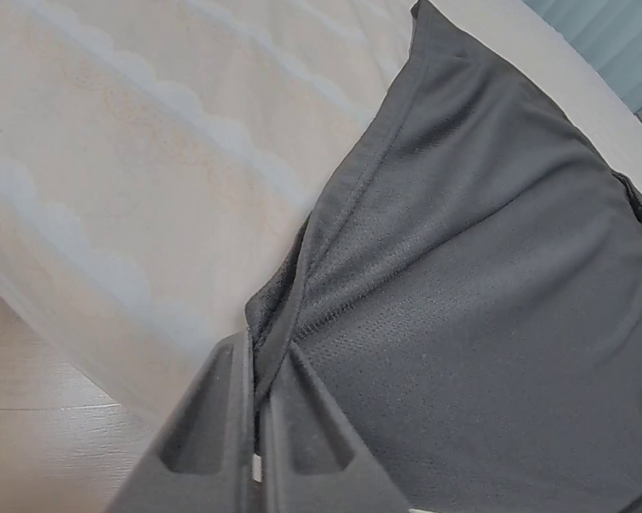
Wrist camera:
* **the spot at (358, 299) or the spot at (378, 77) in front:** spot at (358, 299)
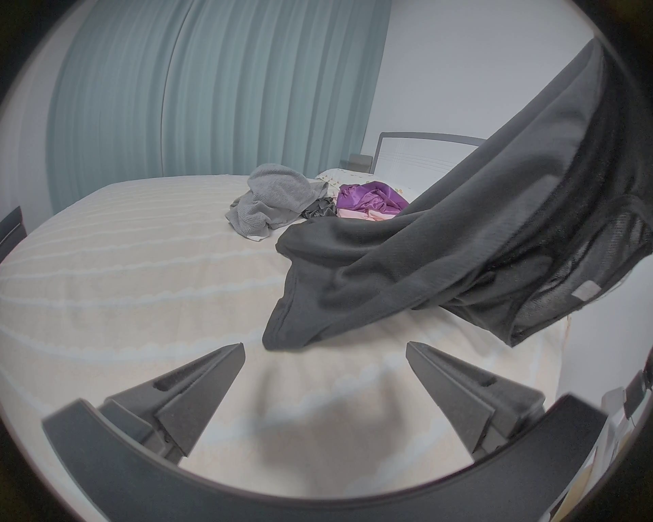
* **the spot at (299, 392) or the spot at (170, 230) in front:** spot at (299, 392)
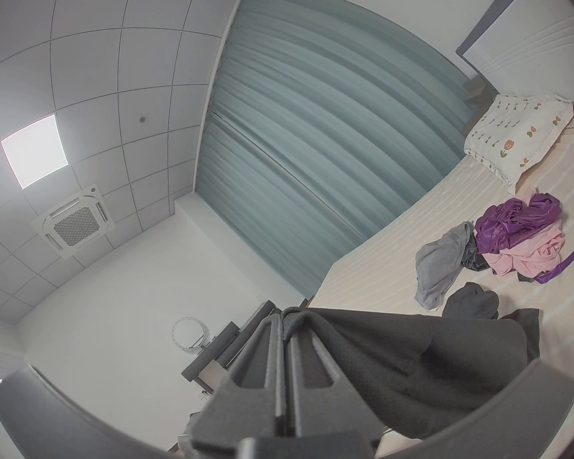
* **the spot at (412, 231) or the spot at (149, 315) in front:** spot at (412, 231)
